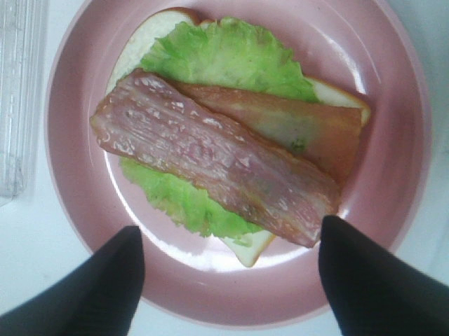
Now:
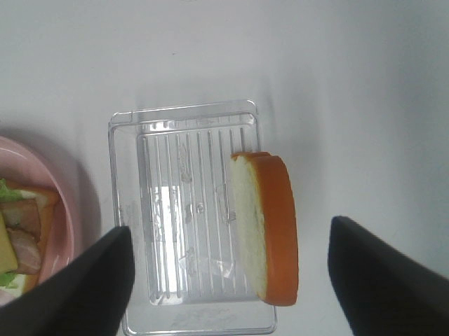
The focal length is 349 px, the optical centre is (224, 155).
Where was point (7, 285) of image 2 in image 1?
[236, 239]
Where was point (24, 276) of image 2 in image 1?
[269, 236]
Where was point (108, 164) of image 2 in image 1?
out of view
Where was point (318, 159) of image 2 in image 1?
out of view
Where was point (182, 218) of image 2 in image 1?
out of view
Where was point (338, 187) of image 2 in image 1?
out of view
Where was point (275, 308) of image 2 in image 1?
out of view
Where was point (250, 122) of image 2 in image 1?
out of view
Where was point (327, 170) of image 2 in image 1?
out of view
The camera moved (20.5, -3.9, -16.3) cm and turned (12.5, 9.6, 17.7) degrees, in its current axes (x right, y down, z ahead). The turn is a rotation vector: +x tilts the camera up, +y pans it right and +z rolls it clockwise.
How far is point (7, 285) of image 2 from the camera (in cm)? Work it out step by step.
In image 1: (236, 239)
Lens distortion: small
With the camera's turn undone = (236, 239) rotated by (-12.5, -9.6, -17.7) degrees = (216, 325)
Disparity in x = 216 - 7 = 209 px
Pixels from centre = 216 - 224 = -8 px
Depth = (focal length · move right - pixels from centre · move ahead) / disparity = (349 · 20.5 - (-8) · (-16.3)) / 209 = (7154.5 - 130.4) / 209 = 7024.1 / 209 = 33.6 cm
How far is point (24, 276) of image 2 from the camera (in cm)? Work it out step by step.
In image 1: (269, 236)
Lens distortion: small
With the camera's turn undone = (269, 236) rotated by (-12.5, -9.6, -17.7) degrees = (248, 309)
Disparity in x = 248 - 24 = 224 px
Pixels from centre = 248 - 224 = 24 px
Depth = (focal length · move right - pixels from centre · move ahead) / disparity = (349 · 20.5 - 24 · (-16.3)) / 224 = (7154.5 - (-391.2)) / 224 = 7545.7 / 224 = 33.7 cm
